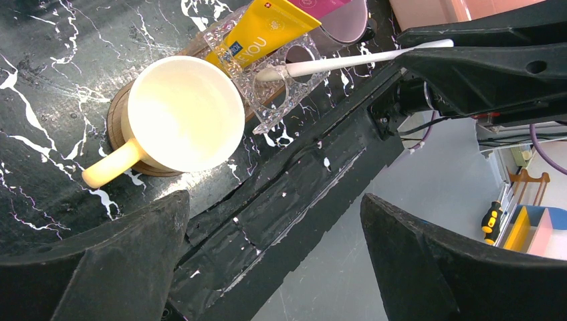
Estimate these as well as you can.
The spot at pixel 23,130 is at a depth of 25 cm.
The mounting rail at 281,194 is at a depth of 40 cm.
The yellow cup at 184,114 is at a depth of 21 cm.
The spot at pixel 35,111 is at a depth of 25 cm.
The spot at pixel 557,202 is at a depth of 237 cm.
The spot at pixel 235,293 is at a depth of 35 cm.
